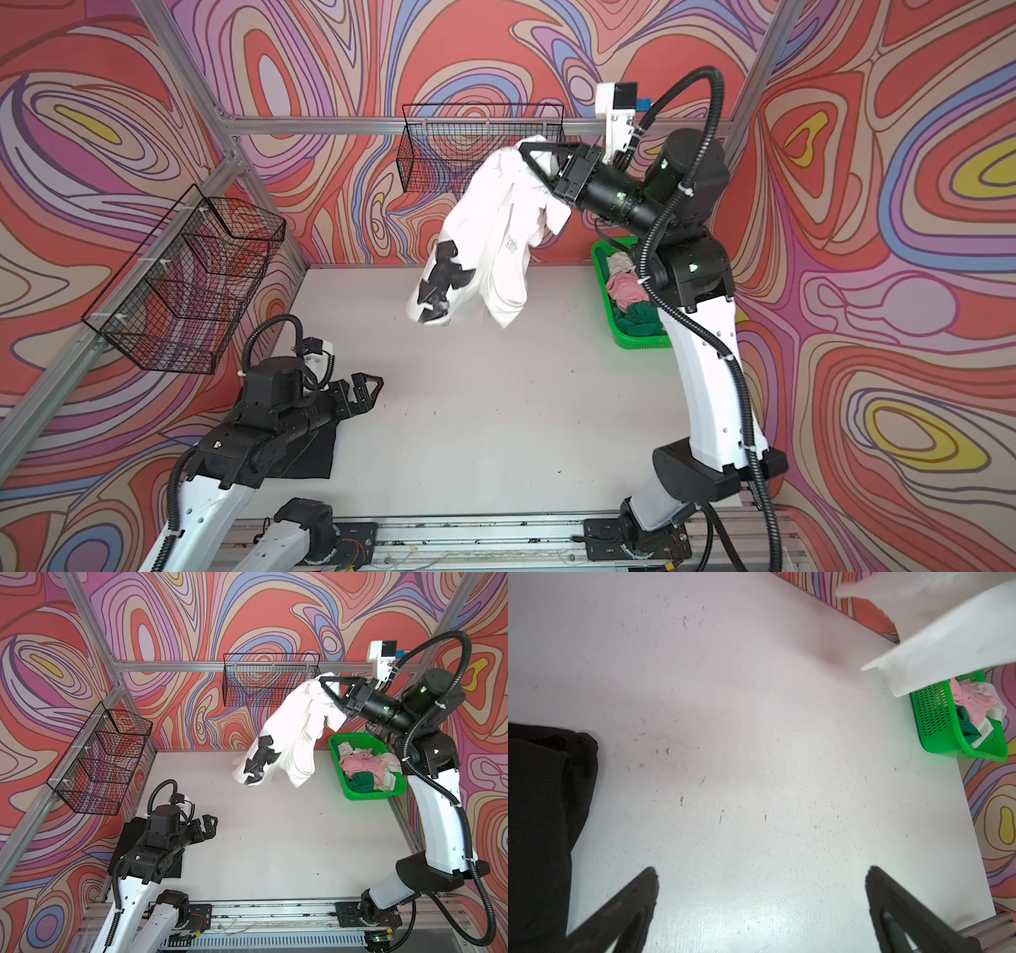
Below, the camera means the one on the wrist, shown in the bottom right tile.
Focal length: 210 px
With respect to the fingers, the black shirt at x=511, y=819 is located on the left.
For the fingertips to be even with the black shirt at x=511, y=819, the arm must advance 7.4 cm.
